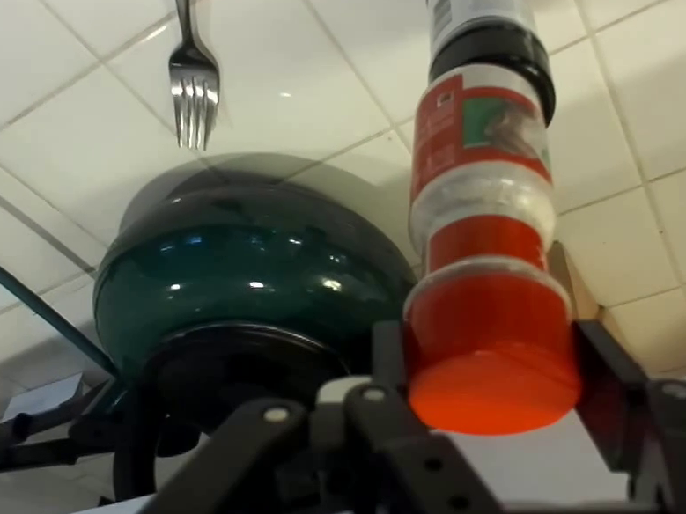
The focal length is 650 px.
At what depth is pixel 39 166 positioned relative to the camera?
0.405 metres

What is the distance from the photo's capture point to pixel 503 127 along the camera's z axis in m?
0.186

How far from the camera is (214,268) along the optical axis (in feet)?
1.171

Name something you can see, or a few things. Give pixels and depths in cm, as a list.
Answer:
- spice bottle (478, 171): 17.5 cm
- dark green kettle (246, 269): 35.5 cm
- fork (193, 92): 34.6 cm

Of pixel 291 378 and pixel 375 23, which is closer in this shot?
pixel 375 23

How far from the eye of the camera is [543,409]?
0.151 meters

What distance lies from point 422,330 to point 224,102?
245mm

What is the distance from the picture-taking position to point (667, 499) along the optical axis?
9.0 centimetres

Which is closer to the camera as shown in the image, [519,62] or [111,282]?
[519,62]

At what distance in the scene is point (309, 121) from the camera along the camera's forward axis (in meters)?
0.364

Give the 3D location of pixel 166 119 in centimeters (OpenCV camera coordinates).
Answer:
(-9.9, -7.7, 37.2)

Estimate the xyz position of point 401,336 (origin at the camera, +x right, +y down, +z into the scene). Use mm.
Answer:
(14, 19, 151)

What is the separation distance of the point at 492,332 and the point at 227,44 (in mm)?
246

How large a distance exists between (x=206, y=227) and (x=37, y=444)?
1.129 feet

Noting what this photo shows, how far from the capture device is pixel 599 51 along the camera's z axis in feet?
1.046

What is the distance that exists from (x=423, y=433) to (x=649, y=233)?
357mm

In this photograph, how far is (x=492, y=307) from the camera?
0.480 feet

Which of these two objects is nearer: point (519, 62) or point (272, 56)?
point (519, 62)
